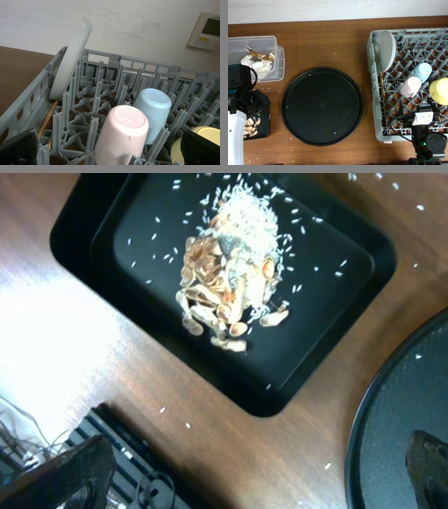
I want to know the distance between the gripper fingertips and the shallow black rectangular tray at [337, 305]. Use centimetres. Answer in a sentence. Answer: It's 21.2 cm.
